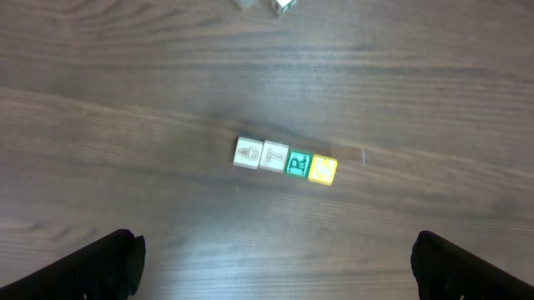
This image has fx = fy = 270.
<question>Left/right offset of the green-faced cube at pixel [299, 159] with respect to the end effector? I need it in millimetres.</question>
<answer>Best guess: 37 mm to the right.</answer>
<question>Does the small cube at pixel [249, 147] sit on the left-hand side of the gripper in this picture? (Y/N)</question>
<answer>Y</answer>
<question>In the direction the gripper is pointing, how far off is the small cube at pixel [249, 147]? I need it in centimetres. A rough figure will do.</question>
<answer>Approximately 21 cm.</answer>
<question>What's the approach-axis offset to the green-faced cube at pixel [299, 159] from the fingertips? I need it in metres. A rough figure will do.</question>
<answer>Estimated 0.21 m.</answer>
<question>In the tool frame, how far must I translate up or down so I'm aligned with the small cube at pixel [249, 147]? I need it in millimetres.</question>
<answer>Move 62 mm down.</answer>
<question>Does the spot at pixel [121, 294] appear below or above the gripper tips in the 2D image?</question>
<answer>The spot at pixel [121, 294] appears below the gripper tips in the 2D image.</answer>
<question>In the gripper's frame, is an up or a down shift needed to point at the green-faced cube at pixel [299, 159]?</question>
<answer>It's down.</answer>
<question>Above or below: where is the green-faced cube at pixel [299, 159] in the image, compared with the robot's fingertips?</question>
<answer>The green-faced cube at pixel [299, 159] appears above the robot's fingertips in the image.</answer>
